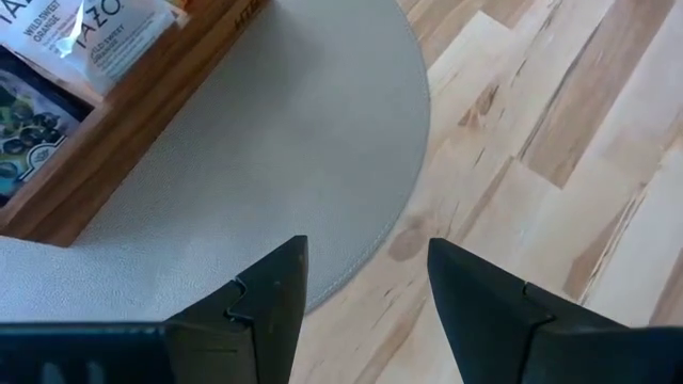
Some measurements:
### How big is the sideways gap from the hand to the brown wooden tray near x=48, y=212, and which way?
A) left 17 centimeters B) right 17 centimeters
A

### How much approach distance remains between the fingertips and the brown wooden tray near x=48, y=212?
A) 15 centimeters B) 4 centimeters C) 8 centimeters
C

